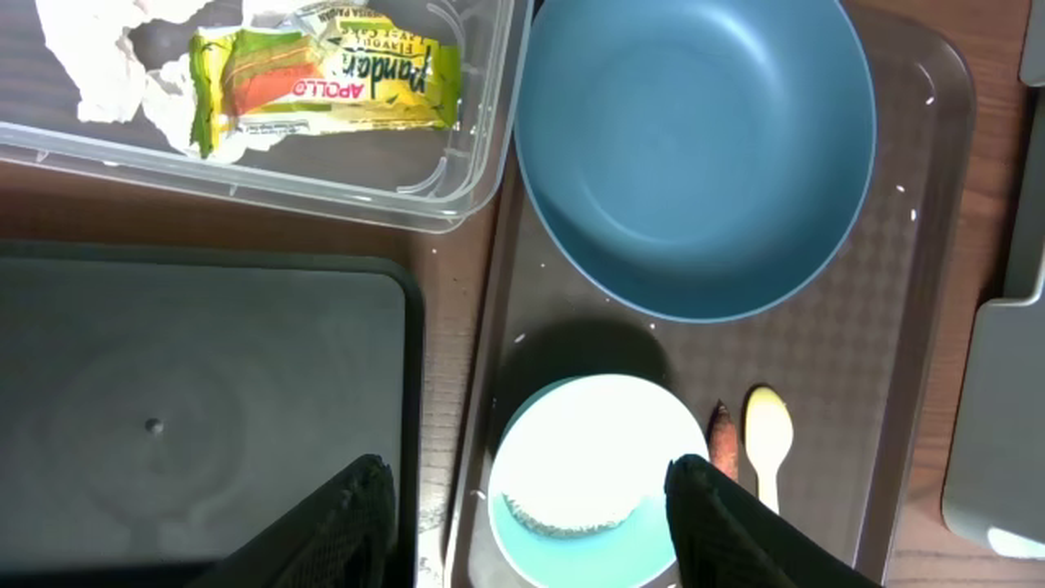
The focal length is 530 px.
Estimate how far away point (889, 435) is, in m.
0.359
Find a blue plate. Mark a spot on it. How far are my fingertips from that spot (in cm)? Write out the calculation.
Where the fingertips would meet: pixel (521, 483), depth ≈ 9.5 cm
Blue plate: pixel (694, 115), depth ≈ 31.6 cm
Forward = object depth − fingertip depth = 31.6 − 9.5 = 22.1 cm
Right of the fingertips ≈ 10.1 cm
Down from the fingertips ≈ -14.1 cm
Total distance = √(forward² + right² + down²) = √(22.1² + 10.1² + (-14.1)²) = 28.1 cm
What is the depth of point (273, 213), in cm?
27.5
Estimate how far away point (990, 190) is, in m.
0.369
